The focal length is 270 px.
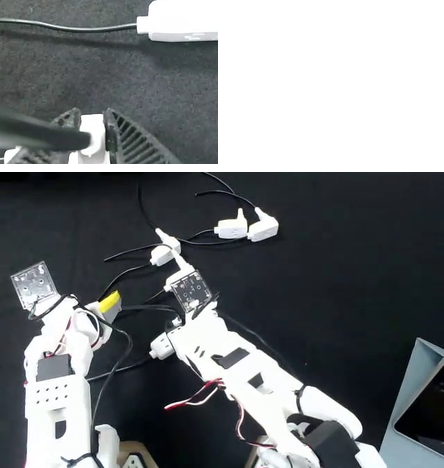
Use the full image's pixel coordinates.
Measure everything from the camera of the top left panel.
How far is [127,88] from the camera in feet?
0.56

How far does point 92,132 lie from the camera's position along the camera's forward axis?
4.71 inches

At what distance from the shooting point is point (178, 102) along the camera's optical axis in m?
0.16

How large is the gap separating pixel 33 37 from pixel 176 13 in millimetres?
96

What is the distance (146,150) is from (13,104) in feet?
0.34

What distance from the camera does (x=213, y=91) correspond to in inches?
6.49

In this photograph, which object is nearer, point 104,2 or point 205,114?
point 205,114

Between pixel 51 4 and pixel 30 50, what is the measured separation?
0.04m

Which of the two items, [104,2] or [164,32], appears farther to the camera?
[104,2]

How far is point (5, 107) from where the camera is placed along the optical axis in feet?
0.56

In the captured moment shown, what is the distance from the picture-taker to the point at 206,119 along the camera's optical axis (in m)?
0.16

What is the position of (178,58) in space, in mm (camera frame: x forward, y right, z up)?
(174, 44, 15)

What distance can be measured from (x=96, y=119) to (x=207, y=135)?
0.07 meters

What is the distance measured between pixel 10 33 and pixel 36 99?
5.3 cm

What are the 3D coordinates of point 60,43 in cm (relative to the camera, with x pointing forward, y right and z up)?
(18.4, -3.2, 2.6)

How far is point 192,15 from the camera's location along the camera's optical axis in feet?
0.51

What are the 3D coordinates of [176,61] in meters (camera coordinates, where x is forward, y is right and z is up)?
(0.173, 0.043, 0.013)

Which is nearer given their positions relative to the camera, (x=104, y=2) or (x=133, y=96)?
(x=133, y=96)

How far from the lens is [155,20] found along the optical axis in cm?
16.0

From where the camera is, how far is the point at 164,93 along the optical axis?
0.17m

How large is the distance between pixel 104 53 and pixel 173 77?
47 millimetres
